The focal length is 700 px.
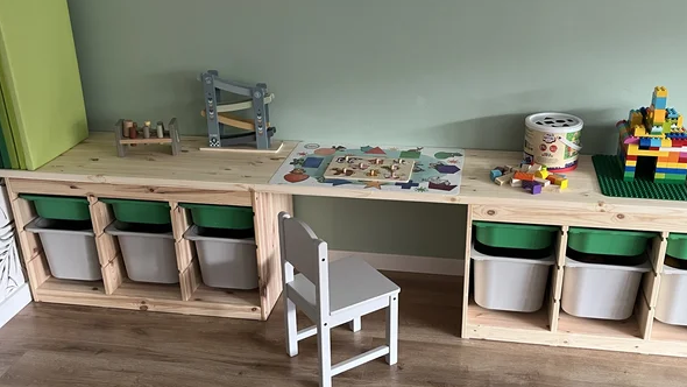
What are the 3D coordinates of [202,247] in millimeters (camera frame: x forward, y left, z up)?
(2511, 502, -193)

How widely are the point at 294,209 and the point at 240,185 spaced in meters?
0.53

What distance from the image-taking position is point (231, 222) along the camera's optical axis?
8.01 feet

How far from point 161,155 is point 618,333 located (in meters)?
1.71

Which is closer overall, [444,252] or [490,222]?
[490,222]

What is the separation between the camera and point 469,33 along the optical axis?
7.86ft

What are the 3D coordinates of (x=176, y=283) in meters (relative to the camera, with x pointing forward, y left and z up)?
(2.67, 0.63, -0.34)

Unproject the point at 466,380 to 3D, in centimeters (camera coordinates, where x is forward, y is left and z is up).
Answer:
(218, -39, -59)

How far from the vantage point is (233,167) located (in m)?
2.45

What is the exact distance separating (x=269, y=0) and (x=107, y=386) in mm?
1388

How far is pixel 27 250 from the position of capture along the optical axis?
8.53 ft

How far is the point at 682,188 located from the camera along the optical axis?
2161mm

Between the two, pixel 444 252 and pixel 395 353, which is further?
pixel 444 252

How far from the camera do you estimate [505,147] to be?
253 cm

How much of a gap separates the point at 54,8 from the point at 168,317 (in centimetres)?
116

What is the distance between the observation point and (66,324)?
8.32 ft

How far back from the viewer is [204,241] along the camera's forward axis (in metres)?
2.49

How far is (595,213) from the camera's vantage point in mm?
2100

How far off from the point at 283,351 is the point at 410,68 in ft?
3.52

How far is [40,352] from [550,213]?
174 cm
